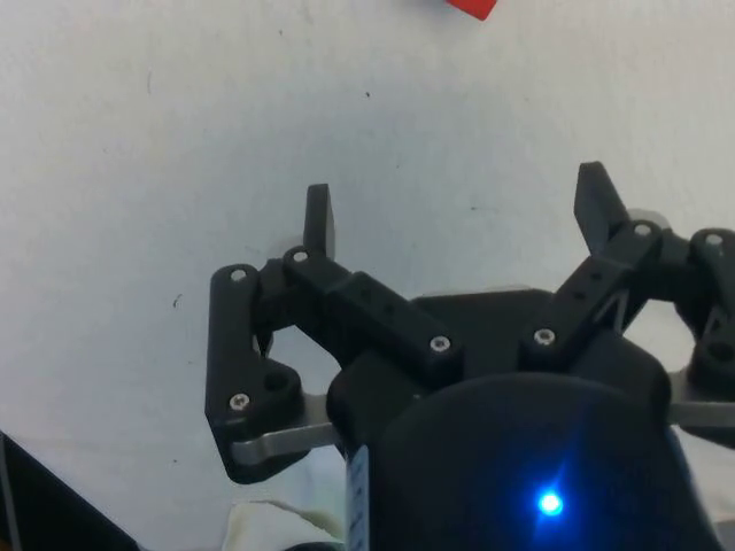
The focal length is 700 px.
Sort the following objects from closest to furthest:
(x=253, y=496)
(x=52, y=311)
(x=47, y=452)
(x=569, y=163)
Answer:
1. (x=569, y=163)
2. (x=52, y=311)
3. (x=47, y=452)
4. (x=253, y=496)

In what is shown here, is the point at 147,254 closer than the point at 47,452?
Yes

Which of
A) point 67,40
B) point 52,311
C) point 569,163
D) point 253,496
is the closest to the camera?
point 67,40

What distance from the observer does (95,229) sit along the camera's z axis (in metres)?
0.47

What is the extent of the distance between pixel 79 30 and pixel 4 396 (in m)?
0.35

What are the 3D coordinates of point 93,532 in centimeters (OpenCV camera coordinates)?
(-27.5, 24.4, 70.3)

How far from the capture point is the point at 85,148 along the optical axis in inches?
16.68

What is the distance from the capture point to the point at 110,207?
45.3 cm

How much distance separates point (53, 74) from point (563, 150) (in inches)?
11.66

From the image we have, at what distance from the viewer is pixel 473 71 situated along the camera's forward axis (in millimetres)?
389

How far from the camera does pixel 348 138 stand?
41.8 cm

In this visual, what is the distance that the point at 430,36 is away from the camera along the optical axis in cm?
37.5

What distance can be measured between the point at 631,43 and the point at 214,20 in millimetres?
222

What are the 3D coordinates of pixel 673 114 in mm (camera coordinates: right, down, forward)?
(176, -101, 408)

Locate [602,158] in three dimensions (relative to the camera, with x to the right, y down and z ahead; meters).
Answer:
(0.142, -0.079, 0.428)

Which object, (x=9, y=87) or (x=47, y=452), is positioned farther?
(x=47, y=452)

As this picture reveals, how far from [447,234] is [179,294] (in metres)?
0.20

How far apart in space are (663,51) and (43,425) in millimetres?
562

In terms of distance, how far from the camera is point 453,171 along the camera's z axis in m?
0.43

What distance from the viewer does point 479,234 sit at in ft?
1.54

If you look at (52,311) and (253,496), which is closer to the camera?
(52,311)

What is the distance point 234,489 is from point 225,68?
44.2 centimetres

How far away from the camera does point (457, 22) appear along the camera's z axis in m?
0.37
